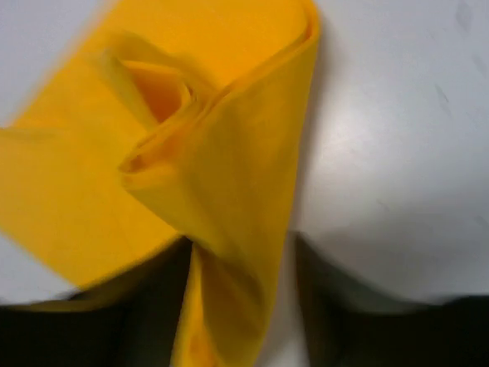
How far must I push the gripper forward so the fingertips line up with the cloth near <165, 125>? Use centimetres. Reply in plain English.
8.2 centimeters forward.

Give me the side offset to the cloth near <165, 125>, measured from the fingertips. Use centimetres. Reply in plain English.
Should be 5.0 centimeters left.

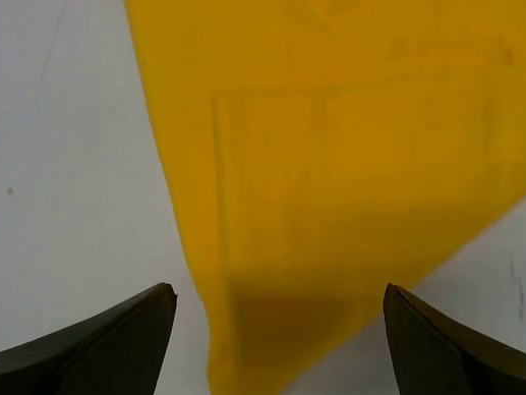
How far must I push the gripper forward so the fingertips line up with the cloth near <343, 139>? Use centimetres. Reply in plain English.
10.5 centimeters forward.

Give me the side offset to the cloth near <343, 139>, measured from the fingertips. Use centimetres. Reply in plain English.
Should be 3.2 centimeters right.

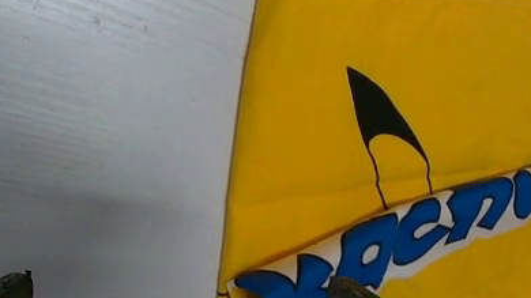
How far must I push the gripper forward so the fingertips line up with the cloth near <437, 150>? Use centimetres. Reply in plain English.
13.5 centimeters forward.

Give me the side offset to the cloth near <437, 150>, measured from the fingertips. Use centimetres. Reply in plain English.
Should be 13.6 centimeters right.

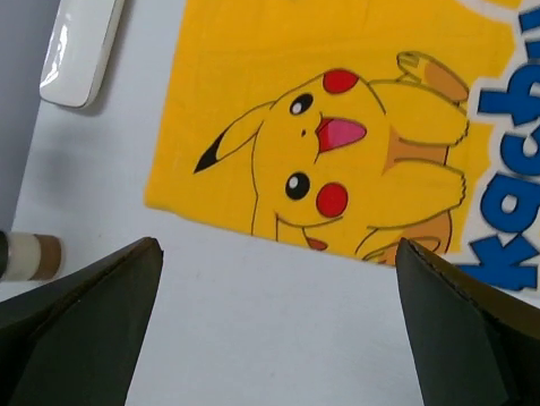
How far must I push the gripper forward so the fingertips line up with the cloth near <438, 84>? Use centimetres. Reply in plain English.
24.7 centimeters forward.

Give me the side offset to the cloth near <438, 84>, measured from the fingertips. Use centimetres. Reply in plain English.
Should be 13.1 centimeters right.

